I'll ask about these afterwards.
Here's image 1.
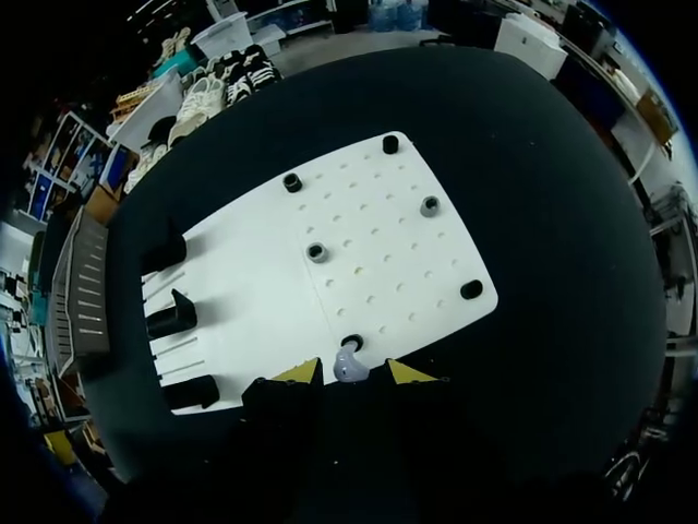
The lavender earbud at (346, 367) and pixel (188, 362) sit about 6 inches from each other.
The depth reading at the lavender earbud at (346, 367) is 4 inches.
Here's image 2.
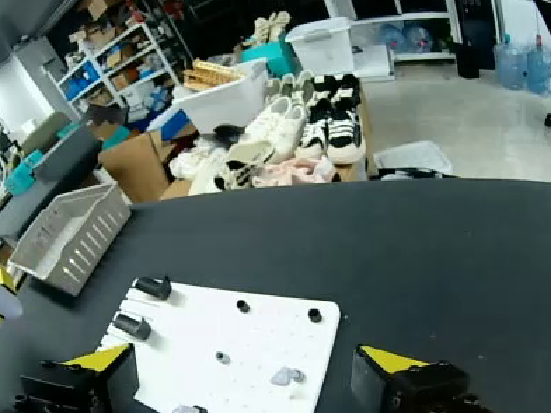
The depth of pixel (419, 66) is 99 inches.
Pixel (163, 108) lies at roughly 129 inches from the camera.
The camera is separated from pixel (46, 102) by 143 inches.
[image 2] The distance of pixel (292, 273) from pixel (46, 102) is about 210 inches.
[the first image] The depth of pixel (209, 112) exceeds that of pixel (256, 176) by 12 inches.
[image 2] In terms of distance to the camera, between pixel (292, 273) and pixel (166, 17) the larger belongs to pixel (166, 17).
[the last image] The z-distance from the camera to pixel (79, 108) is 158 inches.
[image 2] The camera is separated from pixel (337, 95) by 41 inches.
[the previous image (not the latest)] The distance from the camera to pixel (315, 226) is 6 inches.
